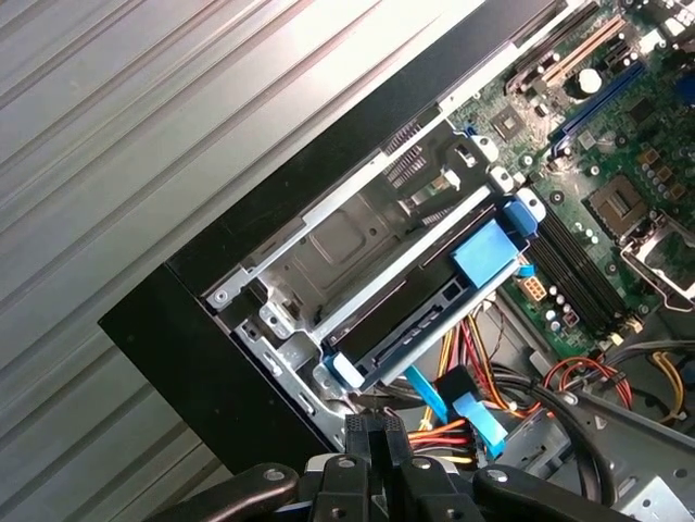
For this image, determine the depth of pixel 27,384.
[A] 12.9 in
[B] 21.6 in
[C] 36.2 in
[A] 12.9 in
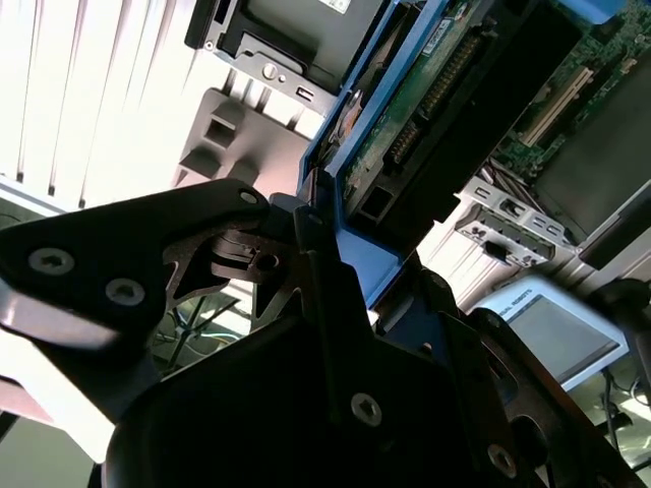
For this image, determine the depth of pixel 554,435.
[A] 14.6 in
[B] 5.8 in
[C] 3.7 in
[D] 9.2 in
[C] 3.7 in
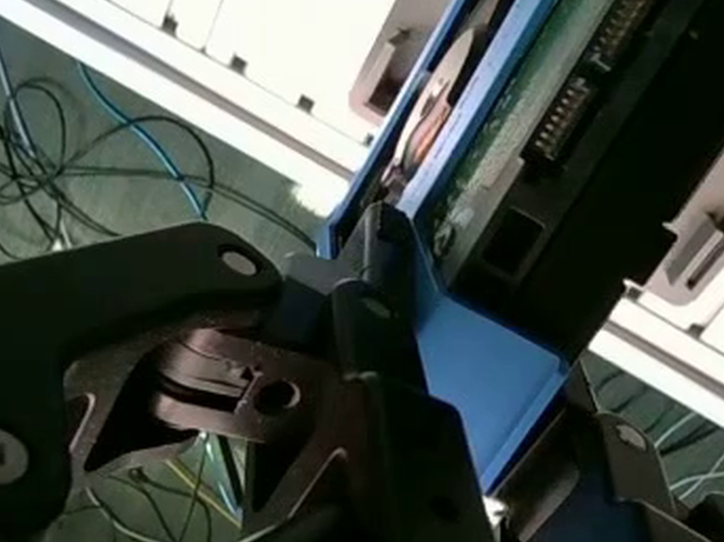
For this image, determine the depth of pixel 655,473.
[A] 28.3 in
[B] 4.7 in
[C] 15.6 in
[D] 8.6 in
[B] 4.7 in
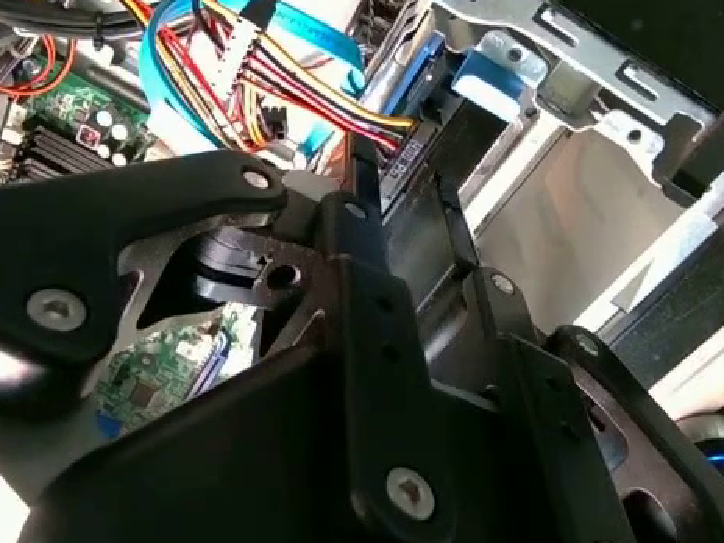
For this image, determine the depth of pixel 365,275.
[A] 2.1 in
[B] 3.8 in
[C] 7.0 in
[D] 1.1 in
[B] 3.8 in
